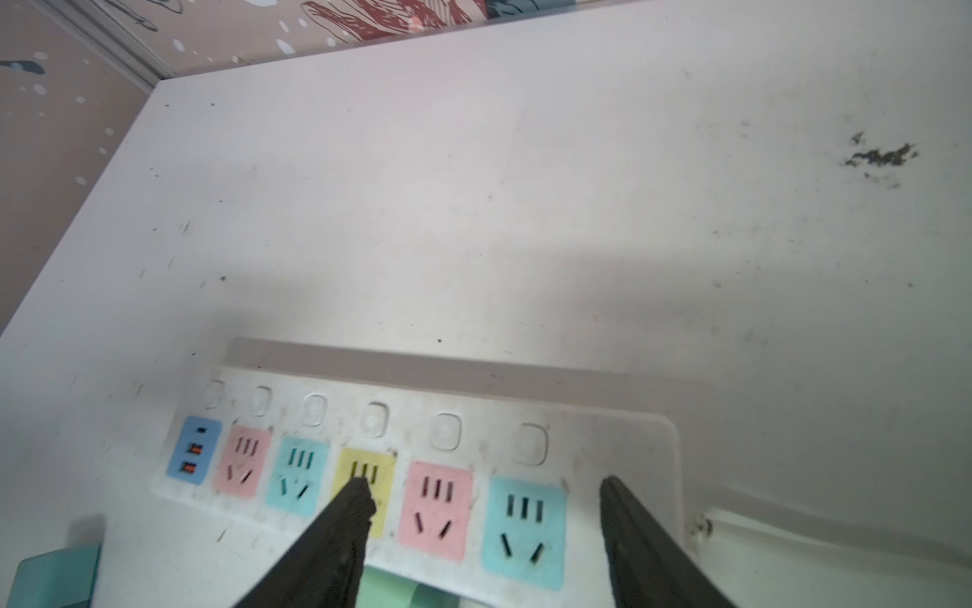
offset fingertips→the free pink socket at column 433, row 524, gripper frame, all three axes
Answer: 0.9 inches to the left, then 2.7 inches down, then 1.3 inches forward
In the left-right direction, how far is the white square socket block at column 552, row 444 from the fingers?
Answer: 1.2 inches to the right
Distance of the white power strip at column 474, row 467 from the gripper fingertips?
Answer: 2.7 inches
how far ahead of the gripper tips is the white square socket block at column 552, row 444 along its axis
Answer: 1.8 inches
